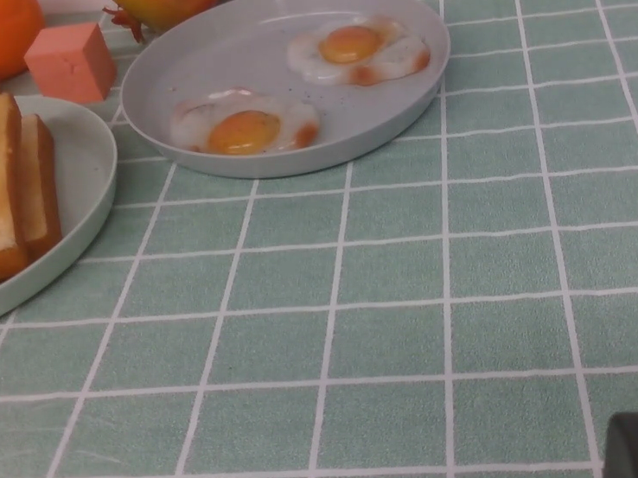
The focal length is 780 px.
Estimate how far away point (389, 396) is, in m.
0.29
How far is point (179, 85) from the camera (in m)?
0.48
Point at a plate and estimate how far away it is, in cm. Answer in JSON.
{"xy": [216, 54], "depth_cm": 49.7}
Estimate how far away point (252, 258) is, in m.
0.36
